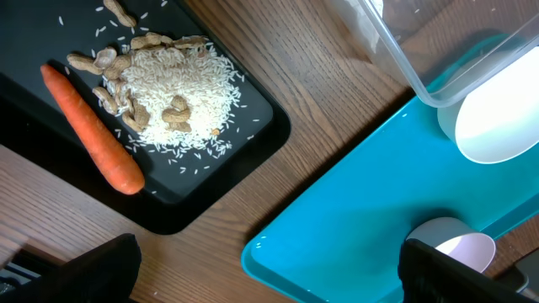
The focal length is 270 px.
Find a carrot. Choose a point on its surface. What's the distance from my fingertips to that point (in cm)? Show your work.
Where the fingertips would meet: at (268, 249), depth ≈ 9.5 cm
Carrot: at (93, 130), depth ≈ 24.5 cm
Ahead = object depth − fingertip depth = 24.5 − 9.5 = 15.0 cm
Right of the fingertips ≈ -16.0 cm
Down from the fingertips ≈ -5.3 cm
Straight-line distance = √(ahead² + right² + down²) = √(15.0² + (-16.0)² + (-5.3)²) = 22.6 cm
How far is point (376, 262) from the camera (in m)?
0.424
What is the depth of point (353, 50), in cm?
26.6
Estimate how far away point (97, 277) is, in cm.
7.3
